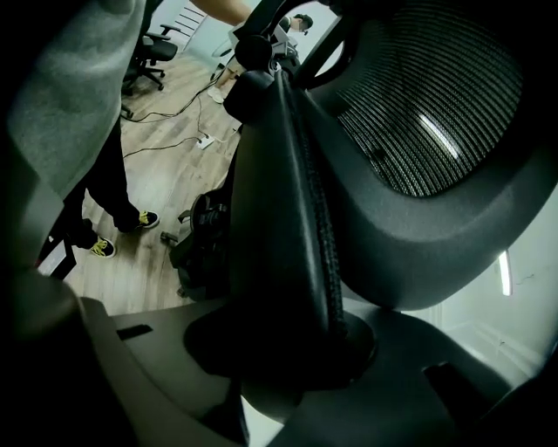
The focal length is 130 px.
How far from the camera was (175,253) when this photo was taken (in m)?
0.413

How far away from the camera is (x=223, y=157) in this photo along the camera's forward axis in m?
1.271

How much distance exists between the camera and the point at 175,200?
831 mm

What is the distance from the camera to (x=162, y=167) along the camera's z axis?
2.579ft

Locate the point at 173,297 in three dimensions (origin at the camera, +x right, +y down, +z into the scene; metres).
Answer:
(-0.689, 0.483, 0.656)

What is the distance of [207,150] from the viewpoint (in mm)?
1137

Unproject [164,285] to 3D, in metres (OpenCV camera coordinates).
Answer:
(-0.740, 0.397, 0.640)

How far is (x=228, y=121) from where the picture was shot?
1.457m

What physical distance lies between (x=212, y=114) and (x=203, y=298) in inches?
76.58

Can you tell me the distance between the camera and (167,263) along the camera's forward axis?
0.699m

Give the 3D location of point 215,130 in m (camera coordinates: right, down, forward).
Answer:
(-0.744, -1.090, 1.264)

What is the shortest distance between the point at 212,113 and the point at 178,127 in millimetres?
596

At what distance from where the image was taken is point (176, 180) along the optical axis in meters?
0.861

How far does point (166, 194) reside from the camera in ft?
2.573
